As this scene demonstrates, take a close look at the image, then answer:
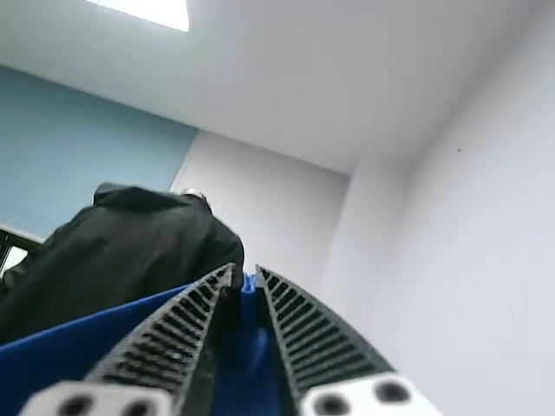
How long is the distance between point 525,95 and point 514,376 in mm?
808

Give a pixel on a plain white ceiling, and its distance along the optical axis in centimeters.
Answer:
(347, 70), 168.8 centimeters

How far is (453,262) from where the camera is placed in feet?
3.961

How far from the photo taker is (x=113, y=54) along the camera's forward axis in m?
2.068

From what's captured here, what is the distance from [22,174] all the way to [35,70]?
706 millimetres

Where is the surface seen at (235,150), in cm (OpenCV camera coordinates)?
(-21.7, -30.3, 228.0)

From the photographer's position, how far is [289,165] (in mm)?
2237

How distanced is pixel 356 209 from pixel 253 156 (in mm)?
693

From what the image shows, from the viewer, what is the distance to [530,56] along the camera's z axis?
122.7 centimetres

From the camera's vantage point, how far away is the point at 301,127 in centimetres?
205.4

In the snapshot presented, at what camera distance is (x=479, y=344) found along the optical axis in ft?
3.082

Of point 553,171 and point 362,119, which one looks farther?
point 362,119

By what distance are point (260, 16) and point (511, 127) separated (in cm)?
102.2

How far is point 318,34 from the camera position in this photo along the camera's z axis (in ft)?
5.217

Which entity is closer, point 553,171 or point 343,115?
point 553,171

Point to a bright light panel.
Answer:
(143, 11)

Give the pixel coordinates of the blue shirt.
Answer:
(79, 359)

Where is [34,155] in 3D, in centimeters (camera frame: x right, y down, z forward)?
(-132.8, -26.2, 220.1)

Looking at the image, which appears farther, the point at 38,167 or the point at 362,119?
the point at 38,167

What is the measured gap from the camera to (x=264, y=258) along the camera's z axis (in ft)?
6.373

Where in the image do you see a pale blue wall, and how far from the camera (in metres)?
[52, 147], 2.231 metres
